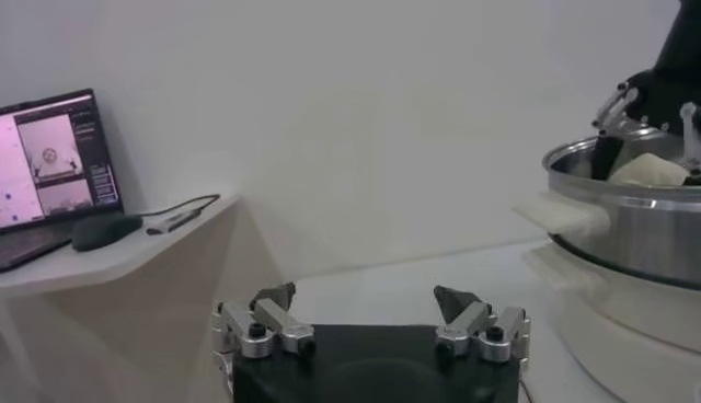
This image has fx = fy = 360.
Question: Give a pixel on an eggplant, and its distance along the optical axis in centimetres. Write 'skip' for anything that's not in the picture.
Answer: skip

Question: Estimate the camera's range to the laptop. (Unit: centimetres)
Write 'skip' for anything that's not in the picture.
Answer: 73.3cm

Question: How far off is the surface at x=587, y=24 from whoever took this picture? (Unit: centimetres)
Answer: 59.0cm

